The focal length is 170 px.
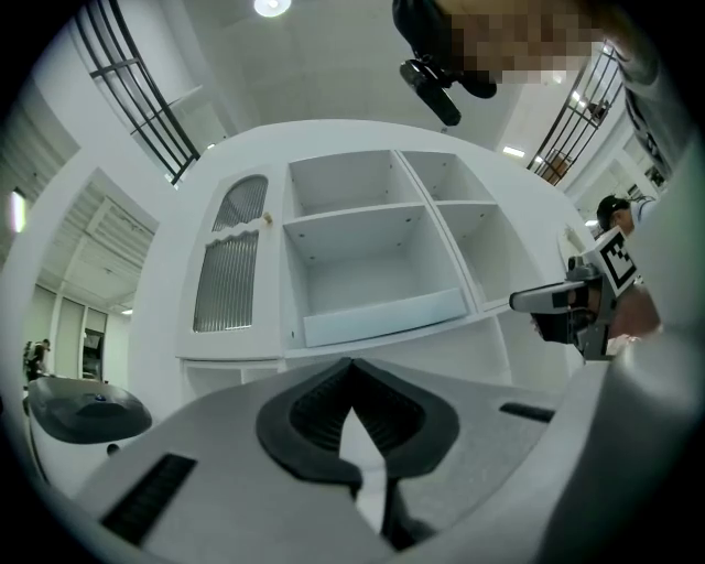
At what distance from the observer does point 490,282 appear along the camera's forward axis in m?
0.526

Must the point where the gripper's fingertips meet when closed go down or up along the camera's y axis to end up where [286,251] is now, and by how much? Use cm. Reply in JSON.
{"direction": "up", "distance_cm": 12.7}

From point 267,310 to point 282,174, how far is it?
1.453ft

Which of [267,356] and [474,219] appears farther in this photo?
[474,219]

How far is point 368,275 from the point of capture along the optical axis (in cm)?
59.6

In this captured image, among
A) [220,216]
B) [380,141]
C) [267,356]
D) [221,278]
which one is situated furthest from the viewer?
[380,141]

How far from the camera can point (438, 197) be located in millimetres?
744

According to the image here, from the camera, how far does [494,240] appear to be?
0.477 metres

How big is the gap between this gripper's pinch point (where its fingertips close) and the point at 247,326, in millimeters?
288

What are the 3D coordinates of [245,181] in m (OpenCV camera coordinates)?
(-0.383, -0.354, 0.480)

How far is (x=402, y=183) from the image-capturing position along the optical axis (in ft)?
1.687

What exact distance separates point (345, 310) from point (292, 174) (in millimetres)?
542

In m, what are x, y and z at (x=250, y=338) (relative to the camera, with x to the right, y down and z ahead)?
(-0.197, 0.113, 0.283)

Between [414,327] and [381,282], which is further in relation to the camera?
[381,282]

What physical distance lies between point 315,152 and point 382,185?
62.4 cm

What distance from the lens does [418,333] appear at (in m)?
0.293

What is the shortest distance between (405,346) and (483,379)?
0.327 m

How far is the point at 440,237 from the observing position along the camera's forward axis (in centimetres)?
37.8

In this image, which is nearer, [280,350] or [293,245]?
[280,350]

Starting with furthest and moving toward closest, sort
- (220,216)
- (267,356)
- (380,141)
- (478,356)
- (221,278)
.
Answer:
(380,141) → (478,356) → (220,216) → (221,278) → (267,356)

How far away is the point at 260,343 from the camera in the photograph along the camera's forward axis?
27.9cm

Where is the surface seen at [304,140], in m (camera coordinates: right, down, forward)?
(-0.368, -1.071, 1.023)

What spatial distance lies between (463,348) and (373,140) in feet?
4.467

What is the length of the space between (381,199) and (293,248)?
49.2cm

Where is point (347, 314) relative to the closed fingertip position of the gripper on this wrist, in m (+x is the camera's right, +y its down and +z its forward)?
(-0.018, 0.010, 0.193)

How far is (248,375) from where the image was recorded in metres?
0.410

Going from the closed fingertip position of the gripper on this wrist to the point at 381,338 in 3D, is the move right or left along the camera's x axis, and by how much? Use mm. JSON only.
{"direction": "right", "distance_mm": 45}
